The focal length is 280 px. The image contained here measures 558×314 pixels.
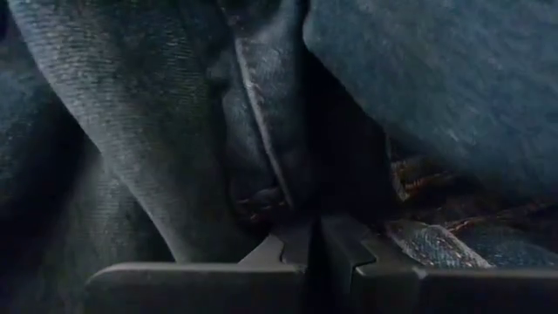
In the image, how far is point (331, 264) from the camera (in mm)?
73

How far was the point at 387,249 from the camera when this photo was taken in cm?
6.4

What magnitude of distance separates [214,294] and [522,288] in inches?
1.48

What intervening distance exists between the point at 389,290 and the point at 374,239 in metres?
0.027

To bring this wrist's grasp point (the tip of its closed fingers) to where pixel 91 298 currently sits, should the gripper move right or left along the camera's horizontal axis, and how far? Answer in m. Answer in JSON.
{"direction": "left", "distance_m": 0.034}

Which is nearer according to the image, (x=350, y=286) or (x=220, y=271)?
(x=220, y=271)

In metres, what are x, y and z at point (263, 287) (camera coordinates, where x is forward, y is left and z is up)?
(0.034, 0.002, -0.016)

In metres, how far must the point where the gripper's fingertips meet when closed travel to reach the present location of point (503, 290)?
0.077

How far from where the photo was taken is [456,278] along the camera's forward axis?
0.034 metres

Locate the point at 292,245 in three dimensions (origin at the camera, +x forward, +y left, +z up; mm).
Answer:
(66, -3, -20)

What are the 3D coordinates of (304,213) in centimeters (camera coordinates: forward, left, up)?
(8.7, -0.7, -1.7)

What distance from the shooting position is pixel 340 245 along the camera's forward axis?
67mm

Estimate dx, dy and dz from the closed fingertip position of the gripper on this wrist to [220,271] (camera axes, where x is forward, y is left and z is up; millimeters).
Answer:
(-75, 18, 5)

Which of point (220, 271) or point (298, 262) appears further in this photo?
point (298, 262)

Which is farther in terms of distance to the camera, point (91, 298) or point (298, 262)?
point (298, 262)

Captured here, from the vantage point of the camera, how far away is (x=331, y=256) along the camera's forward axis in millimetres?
73

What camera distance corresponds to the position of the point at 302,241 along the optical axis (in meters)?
0.069

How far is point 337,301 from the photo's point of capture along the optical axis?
2.74 inches

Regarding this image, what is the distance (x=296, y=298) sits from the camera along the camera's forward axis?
3.5 cm

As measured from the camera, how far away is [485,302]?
0.114 feet

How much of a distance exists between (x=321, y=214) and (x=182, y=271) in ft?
0.190
